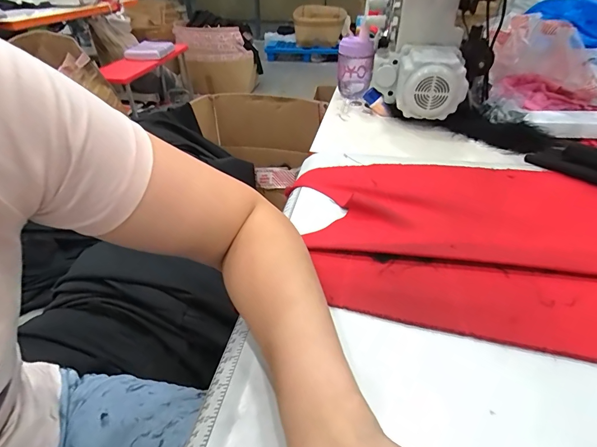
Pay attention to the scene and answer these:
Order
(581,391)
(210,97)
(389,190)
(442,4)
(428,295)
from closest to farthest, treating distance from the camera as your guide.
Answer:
(581,391) < (428,295) < (389,190) < (442,4) < (210,97)

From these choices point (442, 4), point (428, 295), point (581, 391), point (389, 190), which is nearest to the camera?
point (581, 391)

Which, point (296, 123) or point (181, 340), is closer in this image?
point (181, 340)

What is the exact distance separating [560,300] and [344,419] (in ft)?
0.82

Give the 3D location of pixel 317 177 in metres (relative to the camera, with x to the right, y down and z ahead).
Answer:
(0.029, -0.067, 0.534)

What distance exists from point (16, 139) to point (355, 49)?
2.473 feet

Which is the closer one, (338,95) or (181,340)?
(181,340)

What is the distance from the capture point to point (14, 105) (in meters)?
0.19

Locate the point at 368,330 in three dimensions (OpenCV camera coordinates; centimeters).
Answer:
(6.3, 9.6, 32.7)

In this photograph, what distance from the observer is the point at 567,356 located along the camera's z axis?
28.7 cm

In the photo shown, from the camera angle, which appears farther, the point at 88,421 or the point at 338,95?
the point at 338,95

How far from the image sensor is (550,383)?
10.87 inches

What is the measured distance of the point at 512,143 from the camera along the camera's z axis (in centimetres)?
62.4

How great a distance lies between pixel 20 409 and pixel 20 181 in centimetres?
26.6

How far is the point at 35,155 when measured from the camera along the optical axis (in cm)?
19.6

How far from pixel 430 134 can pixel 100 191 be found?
61.5 cm

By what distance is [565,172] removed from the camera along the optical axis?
0.52 m

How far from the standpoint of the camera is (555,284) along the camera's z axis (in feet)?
1.14

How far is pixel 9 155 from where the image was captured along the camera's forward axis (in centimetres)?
18.8

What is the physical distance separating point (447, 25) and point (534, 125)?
250 millimetres

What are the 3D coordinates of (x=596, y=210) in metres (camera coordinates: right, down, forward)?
(0.365, -0.016, 0.444)

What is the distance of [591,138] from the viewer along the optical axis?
25.37 inches

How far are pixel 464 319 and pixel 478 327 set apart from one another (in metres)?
0.01
